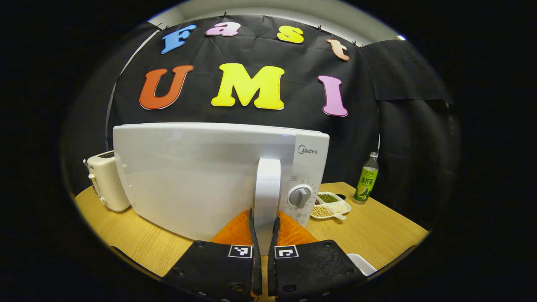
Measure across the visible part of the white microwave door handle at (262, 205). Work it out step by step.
True size ~ 1.9 cm
Endpoints: (253, 205), (277, 207)
Size in the image = sqrt((277 - 253)**2 + (207 - 205)**2) = 24 px
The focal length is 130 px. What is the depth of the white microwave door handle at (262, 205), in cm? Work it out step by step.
Distance = focal length * true size / size in the image = 130 * 1.9 / 24 = 10.3 cm
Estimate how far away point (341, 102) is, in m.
0.609
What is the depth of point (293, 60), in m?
0.549
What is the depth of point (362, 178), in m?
0.343
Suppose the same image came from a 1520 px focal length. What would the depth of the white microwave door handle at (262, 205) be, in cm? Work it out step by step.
Distance = focal length * true size / size in the image = 1520 * 1.9 / 24 = 120.3 cm
